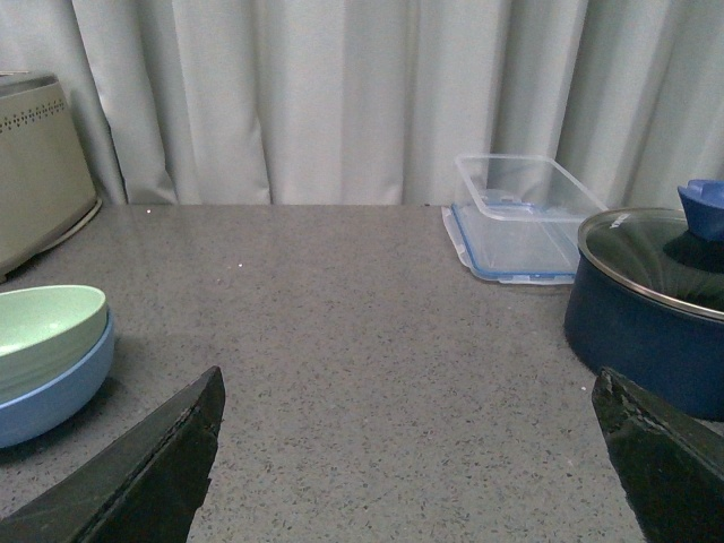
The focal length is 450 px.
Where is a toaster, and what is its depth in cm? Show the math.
Pixel: (49, 198)
Endpoints: (50, 74), (50, 247)
Apparent span = 247 - 74 = 173 px
Physical span: about 21.3 cm
Depth = focal length * physical span / apparent span = 450 * 21.3 / 173 = 55.4 cm
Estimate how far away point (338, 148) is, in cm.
62.6
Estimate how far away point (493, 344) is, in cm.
39.4
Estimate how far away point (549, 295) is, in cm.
46.2
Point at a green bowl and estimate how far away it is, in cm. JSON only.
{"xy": [46, 347], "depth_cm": 27.0}
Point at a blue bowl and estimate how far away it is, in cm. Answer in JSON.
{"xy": [36, 412], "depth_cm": 27.3}
